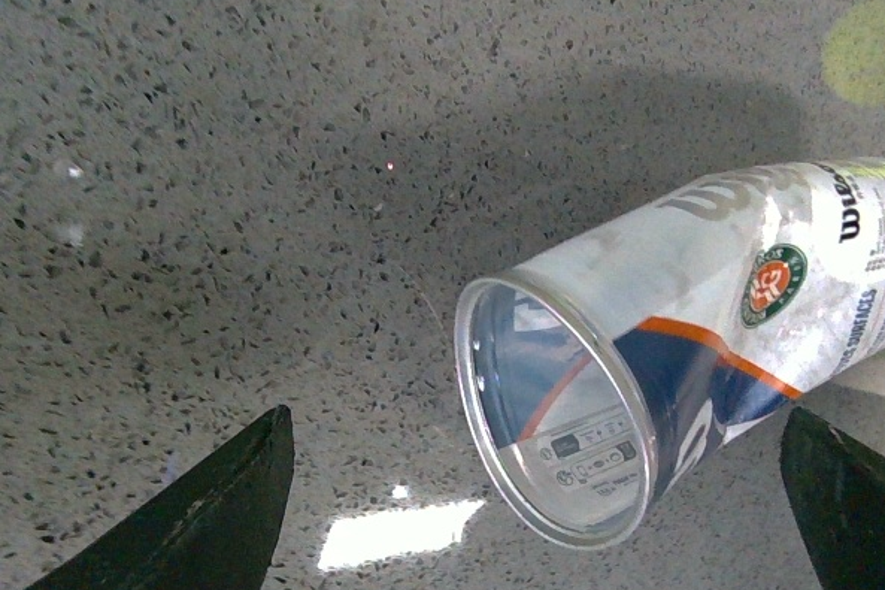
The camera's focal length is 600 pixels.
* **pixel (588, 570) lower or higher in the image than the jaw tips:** lower
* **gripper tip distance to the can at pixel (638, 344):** 0.039 metres
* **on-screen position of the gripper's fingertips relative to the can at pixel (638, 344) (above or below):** below
